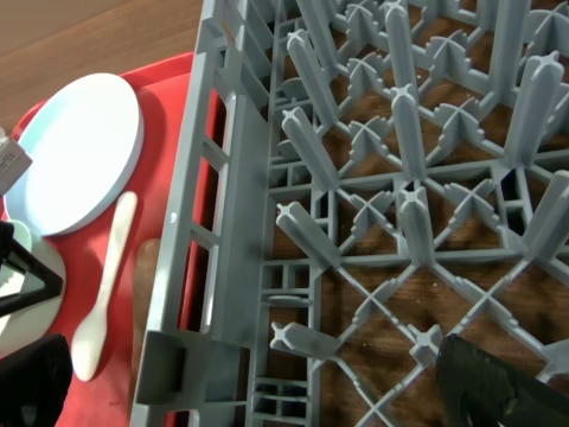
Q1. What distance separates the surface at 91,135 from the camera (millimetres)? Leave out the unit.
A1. 389

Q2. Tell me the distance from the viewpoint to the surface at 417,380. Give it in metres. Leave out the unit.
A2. 0.212

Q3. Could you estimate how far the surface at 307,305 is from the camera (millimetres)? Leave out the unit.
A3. 231

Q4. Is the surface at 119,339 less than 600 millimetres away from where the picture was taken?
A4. Yes

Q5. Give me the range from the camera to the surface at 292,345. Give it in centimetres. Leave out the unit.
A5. 15.1

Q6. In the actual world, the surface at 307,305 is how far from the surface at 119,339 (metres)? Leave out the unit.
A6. 0.159

